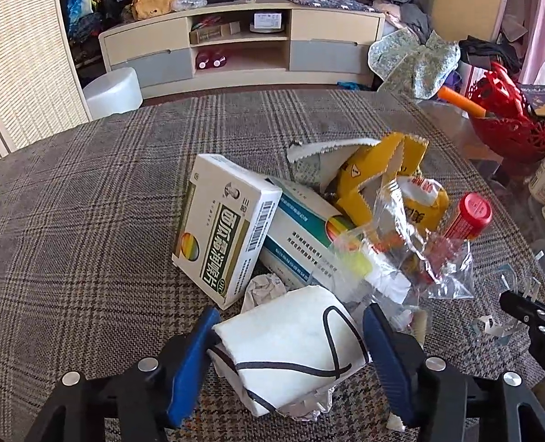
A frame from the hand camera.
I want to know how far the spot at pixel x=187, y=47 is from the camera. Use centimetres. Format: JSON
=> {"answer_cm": 120.0}
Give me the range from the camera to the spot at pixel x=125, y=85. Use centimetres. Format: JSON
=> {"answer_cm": 104.5}
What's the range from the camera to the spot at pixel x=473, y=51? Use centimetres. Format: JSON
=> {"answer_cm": 104.5}
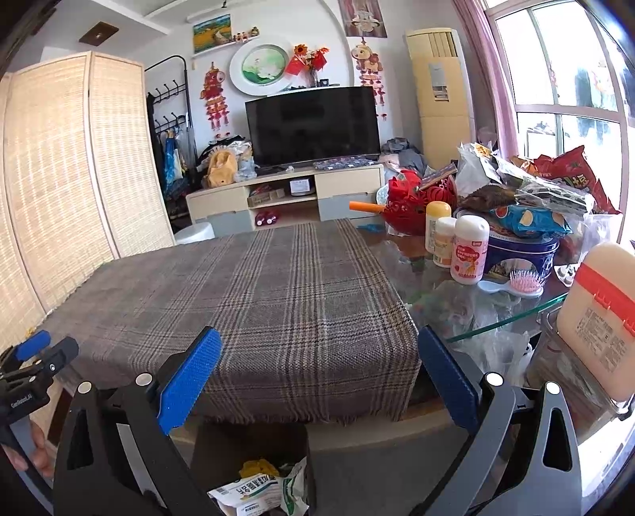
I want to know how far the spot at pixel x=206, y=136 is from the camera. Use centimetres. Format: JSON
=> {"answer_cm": 192.5}
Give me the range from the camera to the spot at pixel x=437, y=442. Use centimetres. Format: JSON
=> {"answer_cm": 40.7}
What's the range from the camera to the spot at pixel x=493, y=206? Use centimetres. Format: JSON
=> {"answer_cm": 40.1}
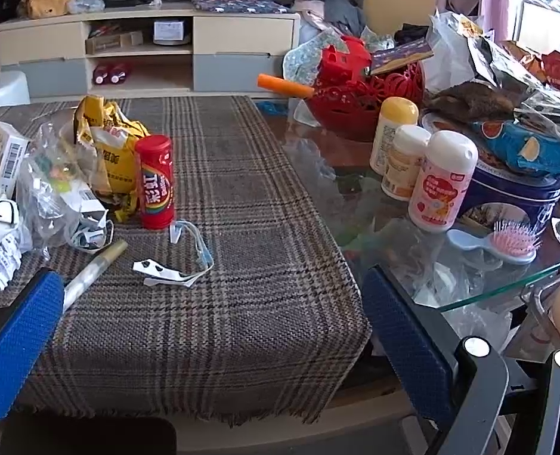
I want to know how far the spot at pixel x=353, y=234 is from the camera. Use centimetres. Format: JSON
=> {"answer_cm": 40.2}
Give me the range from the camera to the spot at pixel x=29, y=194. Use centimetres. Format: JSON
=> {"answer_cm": 27.3}
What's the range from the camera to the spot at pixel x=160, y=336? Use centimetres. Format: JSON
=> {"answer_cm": 25.6}
